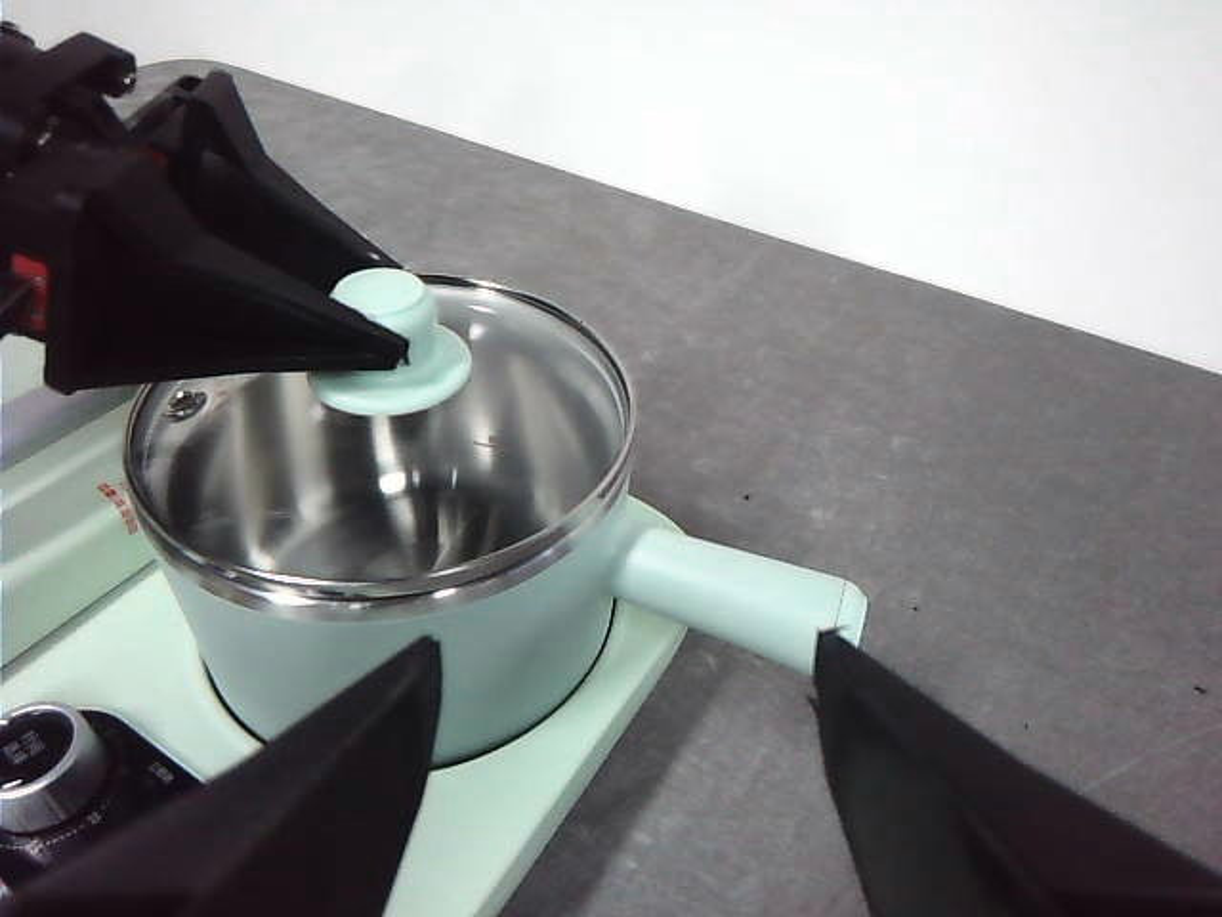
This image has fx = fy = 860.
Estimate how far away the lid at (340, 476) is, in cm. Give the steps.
Actual span ≈ 14.9 cm
Opposite edges: (163, 547), (617, 366)
Span in pixels = √((617 − 163)² + (547 − 366)²) = 489 px
Depth = focal length × actual span ÷ span in pixels = 860 × 14.9 ÷ 489 = 26.2 cm
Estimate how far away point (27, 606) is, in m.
0.297
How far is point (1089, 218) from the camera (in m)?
0.580
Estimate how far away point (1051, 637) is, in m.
0.408
